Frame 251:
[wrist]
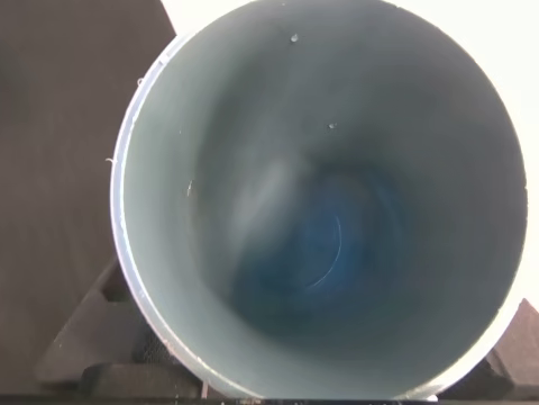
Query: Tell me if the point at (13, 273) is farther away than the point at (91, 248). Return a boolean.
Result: False
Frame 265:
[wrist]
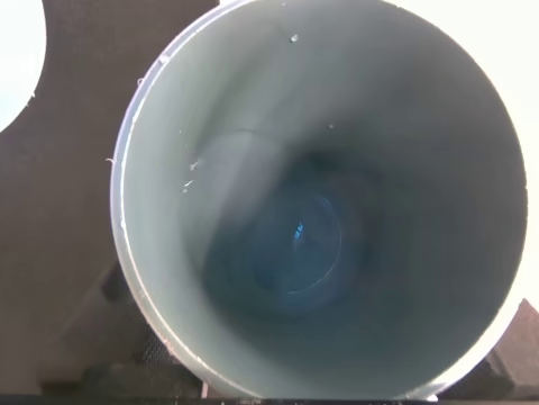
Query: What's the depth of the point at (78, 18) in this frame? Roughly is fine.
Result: 22 centimeters
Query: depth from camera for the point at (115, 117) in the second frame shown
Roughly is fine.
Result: 27 centimeters
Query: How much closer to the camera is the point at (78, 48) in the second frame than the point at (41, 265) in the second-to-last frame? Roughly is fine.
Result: 4 centimeters
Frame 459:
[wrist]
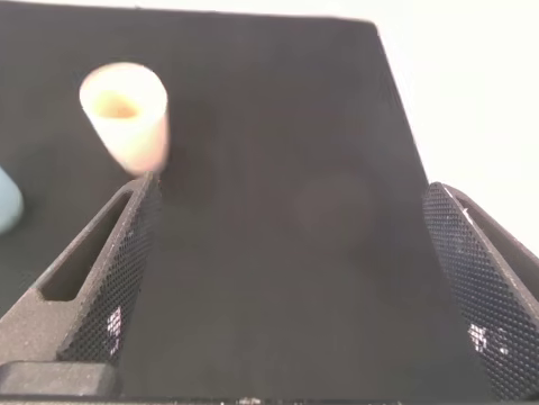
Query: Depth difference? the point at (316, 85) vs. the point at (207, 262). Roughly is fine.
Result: 15 centimeters
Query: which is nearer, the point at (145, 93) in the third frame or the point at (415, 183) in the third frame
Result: The point at (145, 93) in the third frame
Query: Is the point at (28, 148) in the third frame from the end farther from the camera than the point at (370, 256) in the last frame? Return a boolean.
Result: False
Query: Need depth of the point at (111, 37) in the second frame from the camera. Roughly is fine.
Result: 25 centimeters
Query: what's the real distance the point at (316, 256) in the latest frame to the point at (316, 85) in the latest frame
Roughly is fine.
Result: 27 centimeters
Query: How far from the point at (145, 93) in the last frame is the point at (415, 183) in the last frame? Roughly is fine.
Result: 34 centimeters
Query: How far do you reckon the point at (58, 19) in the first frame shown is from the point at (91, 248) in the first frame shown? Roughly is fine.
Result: 18 centimeters
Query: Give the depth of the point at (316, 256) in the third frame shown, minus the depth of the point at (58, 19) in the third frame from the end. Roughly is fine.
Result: 13 centimeters
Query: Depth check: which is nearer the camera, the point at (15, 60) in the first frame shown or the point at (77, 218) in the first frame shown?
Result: The point at (15, 60) in the first frame shown
